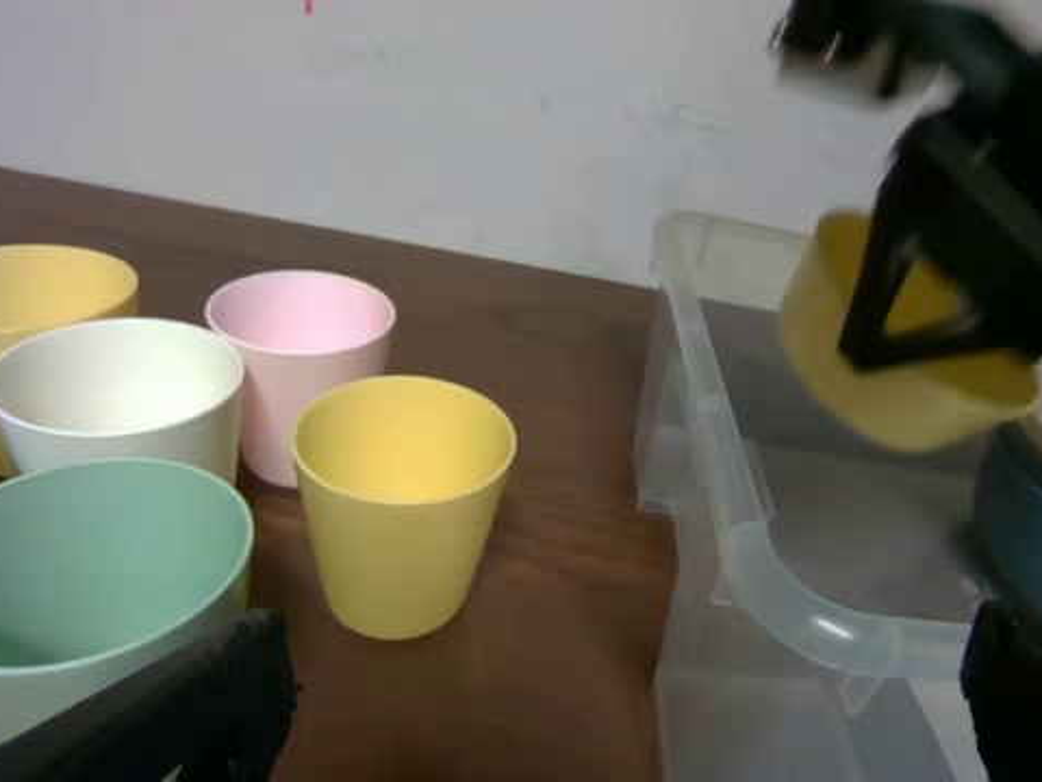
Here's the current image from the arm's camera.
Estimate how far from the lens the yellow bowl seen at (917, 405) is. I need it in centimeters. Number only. 25.9
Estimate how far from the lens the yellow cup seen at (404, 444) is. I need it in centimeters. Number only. 29.2
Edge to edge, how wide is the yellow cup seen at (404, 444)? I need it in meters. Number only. 0.068
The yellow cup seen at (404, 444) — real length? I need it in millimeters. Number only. 99
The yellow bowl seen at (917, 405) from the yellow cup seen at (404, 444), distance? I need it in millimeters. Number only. 202
